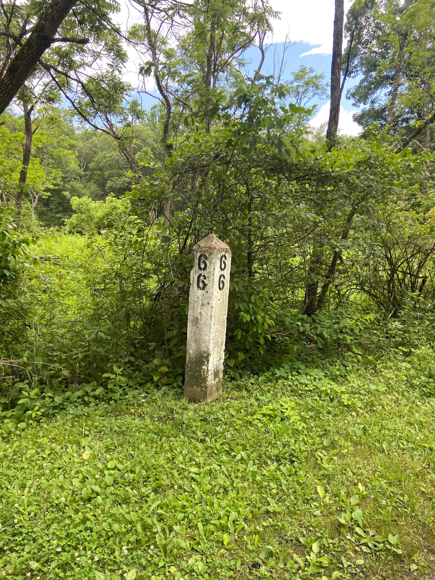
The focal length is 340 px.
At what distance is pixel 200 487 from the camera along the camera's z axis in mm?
2365

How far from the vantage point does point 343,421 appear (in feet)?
10.5

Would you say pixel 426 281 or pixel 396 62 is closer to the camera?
pixel 426 281

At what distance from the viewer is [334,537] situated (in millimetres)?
2035

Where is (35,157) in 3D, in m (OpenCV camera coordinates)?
(-9.63, -6.99, 18.05)

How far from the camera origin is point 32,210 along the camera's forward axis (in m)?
20.0

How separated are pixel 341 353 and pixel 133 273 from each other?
10.1ft

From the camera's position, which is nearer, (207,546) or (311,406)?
(207,546)

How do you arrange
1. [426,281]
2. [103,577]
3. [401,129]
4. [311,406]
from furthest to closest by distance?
[401,129] → [426,281] → [311,406] → [103,577]

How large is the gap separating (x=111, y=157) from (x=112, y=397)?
112ft

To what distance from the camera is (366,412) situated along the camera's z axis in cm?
338

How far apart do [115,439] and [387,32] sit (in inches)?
834

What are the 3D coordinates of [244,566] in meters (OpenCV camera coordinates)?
(0.15, 1.51, 1.85)

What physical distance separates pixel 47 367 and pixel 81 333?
67cm

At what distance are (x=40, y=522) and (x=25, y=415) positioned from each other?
1.42 metres

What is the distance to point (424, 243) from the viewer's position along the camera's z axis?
18.7 feet

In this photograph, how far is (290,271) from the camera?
462 cm

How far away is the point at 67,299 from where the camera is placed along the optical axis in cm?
638

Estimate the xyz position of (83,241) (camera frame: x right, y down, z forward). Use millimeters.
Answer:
(-5492, -2008, 14023)

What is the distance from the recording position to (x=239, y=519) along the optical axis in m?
2.13

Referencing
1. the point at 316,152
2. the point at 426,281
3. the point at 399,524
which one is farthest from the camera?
the point at 426,281

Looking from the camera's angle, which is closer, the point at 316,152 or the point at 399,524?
the point at 399,524

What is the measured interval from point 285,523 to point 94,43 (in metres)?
7.83
